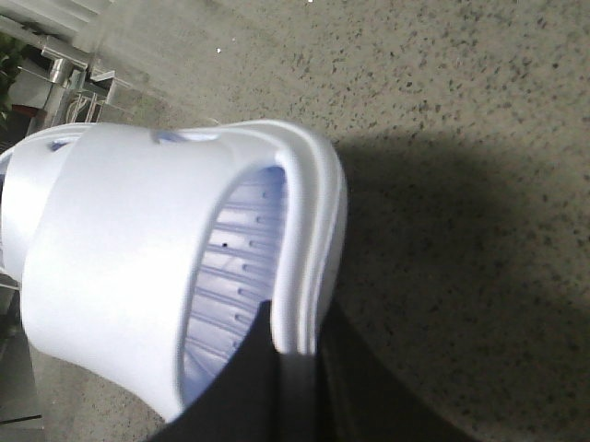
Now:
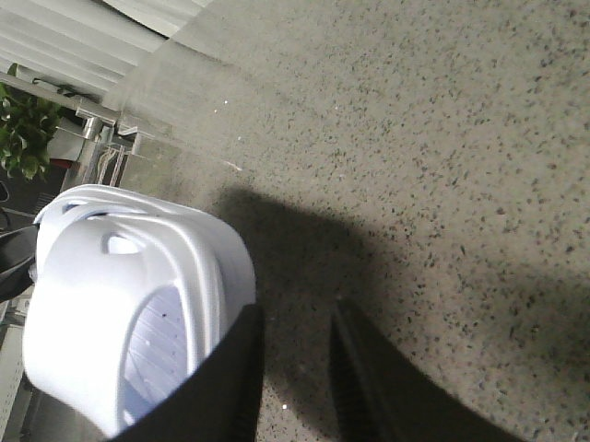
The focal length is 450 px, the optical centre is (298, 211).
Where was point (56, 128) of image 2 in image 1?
[20, 69]
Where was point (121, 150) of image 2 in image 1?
[93, 98]
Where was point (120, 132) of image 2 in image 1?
[93, 77]
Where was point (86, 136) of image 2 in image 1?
[53, 80]
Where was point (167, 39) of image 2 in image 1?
out of view
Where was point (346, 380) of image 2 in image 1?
on the gripper
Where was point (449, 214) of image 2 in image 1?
out of view
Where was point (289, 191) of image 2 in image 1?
hidden
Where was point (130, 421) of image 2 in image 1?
on the gripper
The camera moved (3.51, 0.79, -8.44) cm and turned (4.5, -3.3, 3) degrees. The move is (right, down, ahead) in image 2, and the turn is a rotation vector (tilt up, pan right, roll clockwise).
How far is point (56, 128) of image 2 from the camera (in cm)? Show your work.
Match in image 1: (20, 69)
Lens distortion: small
Corrected for the turn = (20, 69) rotated by (-4.5, 3.3, -3) degrees = (54, 124)
Disparity in y = 124 - 128 = -4 px, too small to triangulate
Estimated depth ≈ 157.2 cm
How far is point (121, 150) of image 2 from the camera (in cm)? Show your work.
Match in image 1: (93, 98)
Lens distortion: small
Corrected for the turn = (93, 98) rotated by (-4.5, 3.3, -3) degrees = (122, 147)
Disparity in y = 147 - 150 = -3 px, too small to triangulate
Estimated depth ≈ 106.9 cm
